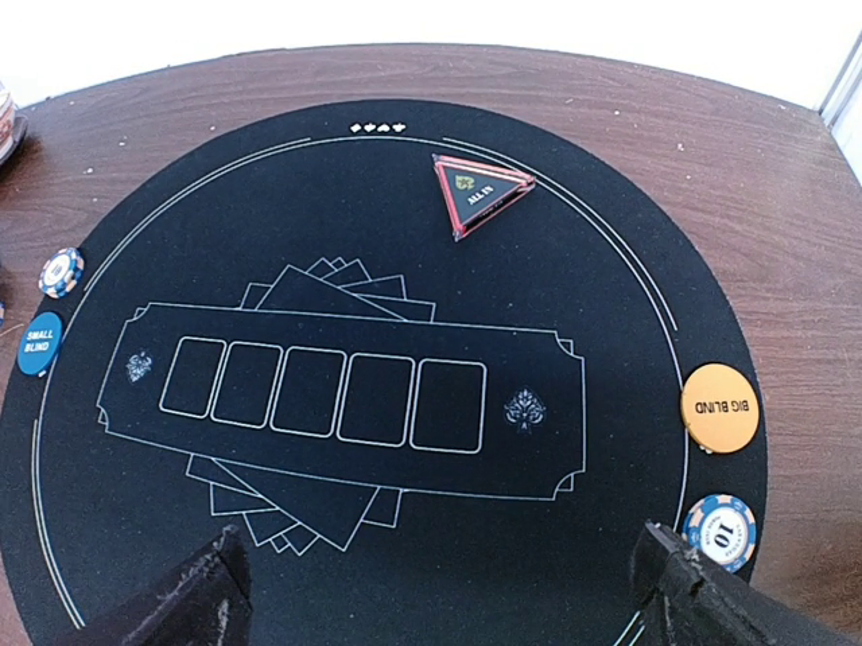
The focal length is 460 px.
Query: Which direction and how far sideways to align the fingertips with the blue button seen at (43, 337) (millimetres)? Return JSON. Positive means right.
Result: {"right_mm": -280}
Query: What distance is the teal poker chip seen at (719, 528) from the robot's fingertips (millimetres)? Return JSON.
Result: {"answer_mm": 161}
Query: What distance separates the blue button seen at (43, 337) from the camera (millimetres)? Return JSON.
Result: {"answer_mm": 239}
